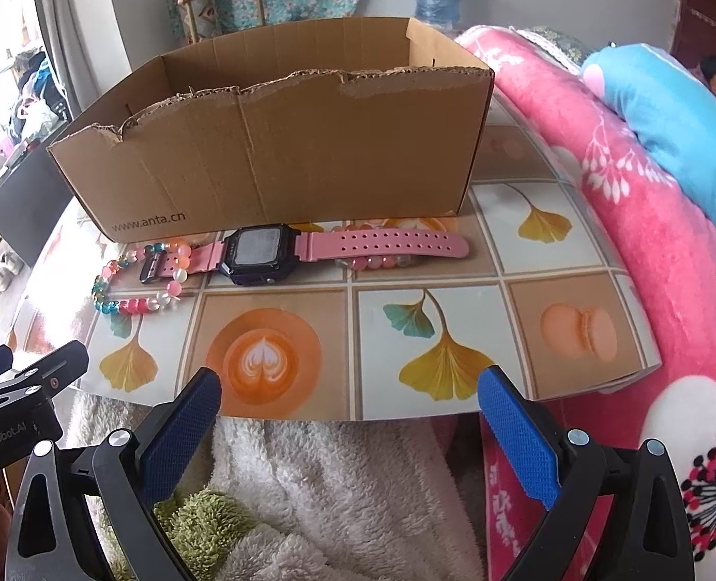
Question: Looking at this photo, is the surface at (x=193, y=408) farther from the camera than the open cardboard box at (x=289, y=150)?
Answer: No

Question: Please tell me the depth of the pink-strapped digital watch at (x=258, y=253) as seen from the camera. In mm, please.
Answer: Approximately 205 millimeters

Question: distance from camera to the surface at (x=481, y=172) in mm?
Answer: Approximately 270 millimeters

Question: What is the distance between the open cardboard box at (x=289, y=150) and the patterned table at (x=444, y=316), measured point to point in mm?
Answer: Approximately 141 millimeters

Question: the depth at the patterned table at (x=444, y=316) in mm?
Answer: Approximately 194 millimeters

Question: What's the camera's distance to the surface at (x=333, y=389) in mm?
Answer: Approximately 172 millimeters

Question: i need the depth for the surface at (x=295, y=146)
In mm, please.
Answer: Approximately 182 millimeters

